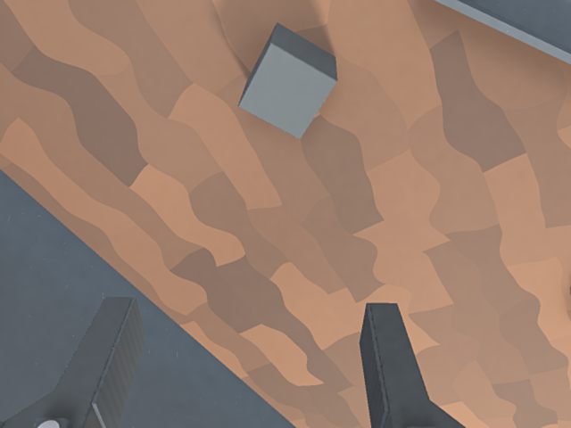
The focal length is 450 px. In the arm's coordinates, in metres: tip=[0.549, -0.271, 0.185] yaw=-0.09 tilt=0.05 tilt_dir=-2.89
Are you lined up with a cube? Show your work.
Cube: at (289, 81)
Where the gripper would land: (288, 89)
Error right in the picture ≈ 0.002 m
Error up in the picture ≈ 0.005 m
Picture right, in the arm's axes = (cos(yaw), sin(yaw)) = (cos(-0.09), sin(-0.09)) = (0.996, -0.090)
Picture up, in the arm's axes = (-sin(yaw), cos(yaw)) = (0.090, 0.996)
Move = error right * picture right + error up * picture up = 0.002 * (0.996, -0.090) + 0.005 * (0.090, 0.996) = (0.002, 0.005) m
Target = tip + move = (0.549, -0.271) + (0.002, 0.005) = (0.551, -0.266) m
Distance to move = sqrt(0.002^2 + 0.005^2) = 0.005 m
Lined up (within 0.02 m)? 0.005 < 0.02, so yes
